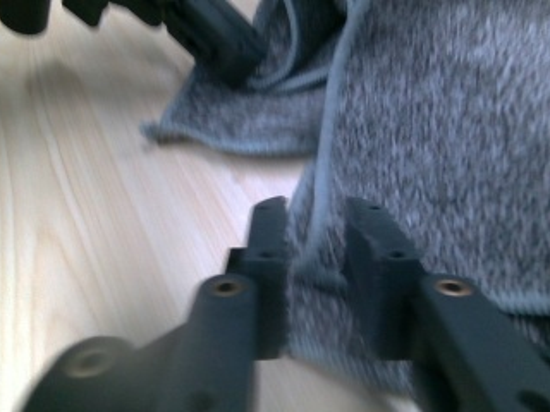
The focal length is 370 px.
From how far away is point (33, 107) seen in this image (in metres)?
0.213

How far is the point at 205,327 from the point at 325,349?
0.038m

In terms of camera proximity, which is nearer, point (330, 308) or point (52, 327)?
point (330, 308)

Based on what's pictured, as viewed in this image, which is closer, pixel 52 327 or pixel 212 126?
pixel 52 327

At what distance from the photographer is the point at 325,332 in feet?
0.296

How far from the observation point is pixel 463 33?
0.163 m

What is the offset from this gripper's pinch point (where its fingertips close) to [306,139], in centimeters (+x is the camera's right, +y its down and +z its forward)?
(0.2, -3.4, 4.4)

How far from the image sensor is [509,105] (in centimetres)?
13.0

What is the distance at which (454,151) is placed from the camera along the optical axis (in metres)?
0.124

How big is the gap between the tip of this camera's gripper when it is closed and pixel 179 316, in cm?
5.3

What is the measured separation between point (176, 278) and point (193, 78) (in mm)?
93

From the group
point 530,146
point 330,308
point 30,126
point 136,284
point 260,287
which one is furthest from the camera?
point 30,126

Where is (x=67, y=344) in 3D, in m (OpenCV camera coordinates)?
(-0.069, 0.046, 0.126)

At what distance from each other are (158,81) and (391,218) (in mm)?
170

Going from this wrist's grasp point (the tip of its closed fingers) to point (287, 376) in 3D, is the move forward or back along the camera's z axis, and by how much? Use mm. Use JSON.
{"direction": "back", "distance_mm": 23}

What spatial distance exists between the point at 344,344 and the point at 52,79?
23.4 cm

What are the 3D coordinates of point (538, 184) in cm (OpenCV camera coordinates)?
(7.5, -0.6, 10.3)

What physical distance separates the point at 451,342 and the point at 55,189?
17.3 cm

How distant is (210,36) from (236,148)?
1.91 inches

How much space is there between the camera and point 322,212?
0.112 metres

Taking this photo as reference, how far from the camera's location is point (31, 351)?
126 millimetres

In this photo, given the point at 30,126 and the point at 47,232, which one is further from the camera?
the point at 30,126

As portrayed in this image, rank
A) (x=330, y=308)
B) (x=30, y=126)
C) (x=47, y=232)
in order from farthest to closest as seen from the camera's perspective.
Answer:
(x=30, y=126)
(x=47, y=232)
(x=330, y=308)

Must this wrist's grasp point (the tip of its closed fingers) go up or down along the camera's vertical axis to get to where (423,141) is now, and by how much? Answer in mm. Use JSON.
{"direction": "up", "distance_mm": 30}

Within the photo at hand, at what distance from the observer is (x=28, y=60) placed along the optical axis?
0.247 metres

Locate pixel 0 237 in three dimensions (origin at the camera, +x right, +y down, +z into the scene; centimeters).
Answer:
(-11.5, 1.3, 15.8)

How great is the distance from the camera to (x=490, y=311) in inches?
2.39
